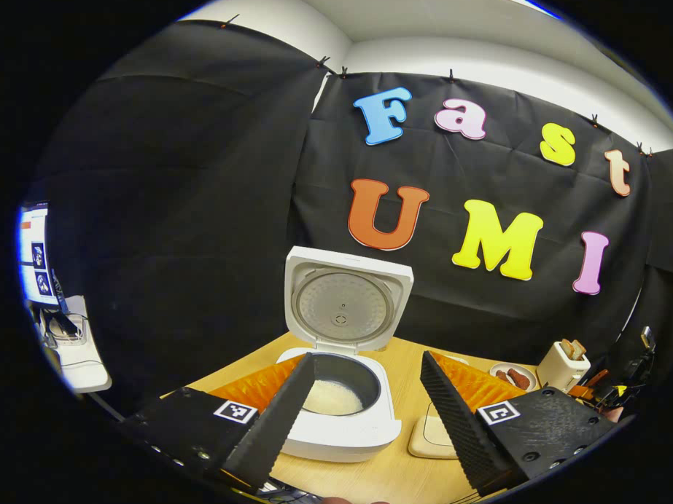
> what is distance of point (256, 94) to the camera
659 millimetres.
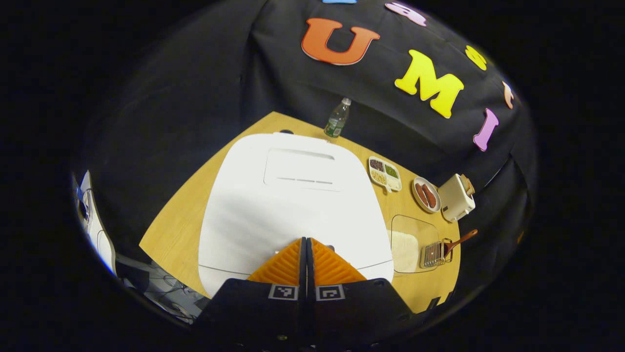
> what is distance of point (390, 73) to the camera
437 millimetres.
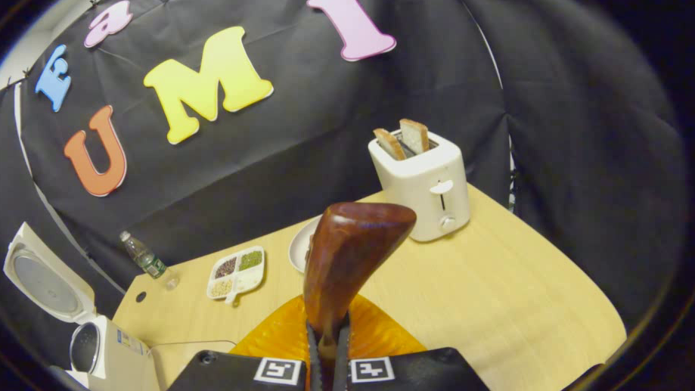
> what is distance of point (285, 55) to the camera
544 millimetres.
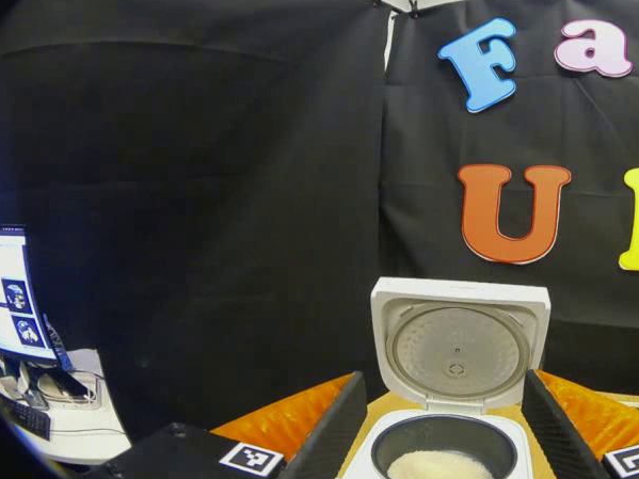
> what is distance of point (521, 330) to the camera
339 millimetres.
